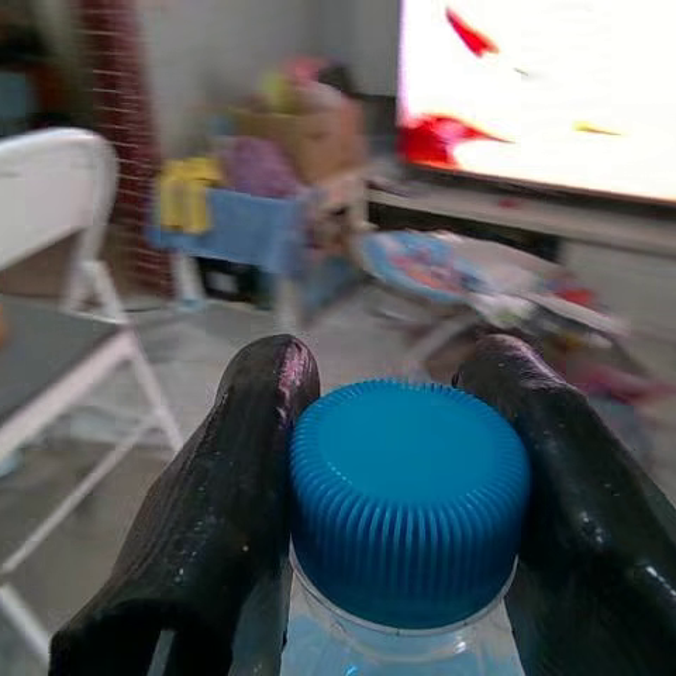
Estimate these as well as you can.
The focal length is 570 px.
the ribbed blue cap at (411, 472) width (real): 2.7 centimeters
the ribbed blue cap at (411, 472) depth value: 6.7 centimeters
